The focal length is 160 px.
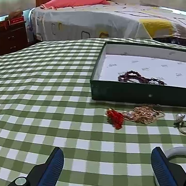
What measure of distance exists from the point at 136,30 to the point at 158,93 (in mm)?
464

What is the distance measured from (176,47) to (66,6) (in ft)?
5.760

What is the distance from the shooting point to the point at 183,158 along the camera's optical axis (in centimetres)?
14.7

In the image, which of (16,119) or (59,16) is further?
(59,16)

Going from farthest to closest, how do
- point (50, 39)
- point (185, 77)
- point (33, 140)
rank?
1. point (50, 39)
2. point (185, 77)
3. point (33, 140)

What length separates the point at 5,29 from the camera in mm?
1698

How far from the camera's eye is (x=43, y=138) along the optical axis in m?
0.185

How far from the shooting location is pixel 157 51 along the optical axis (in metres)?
0.378

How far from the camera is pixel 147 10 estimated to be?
1165 millimetres

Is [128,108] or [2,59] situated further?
[2,59]

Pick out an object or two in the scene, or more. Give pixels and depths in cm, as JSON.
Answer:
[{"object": "bed", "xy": [123, 20], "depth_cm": 63.9}, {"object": "wooden nightstand", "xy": [10, 35], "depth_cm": 177.4}]

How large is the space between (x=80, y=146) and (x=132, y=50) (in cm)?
30.0

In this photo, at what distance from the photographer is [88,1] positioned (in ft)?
6.464

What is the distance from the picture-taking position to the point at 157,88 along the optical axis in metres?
0.210

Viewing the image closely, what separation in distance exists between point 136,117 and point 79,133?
0.258 feet

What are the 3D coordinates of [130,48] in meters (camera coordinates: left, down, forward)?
(-0.093, -0.117, 0.388)

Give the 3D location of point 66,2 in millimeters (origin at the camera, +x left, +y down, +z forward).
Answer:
(379, -1232, 1859)

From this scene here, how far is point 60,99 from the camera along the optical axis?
253mm
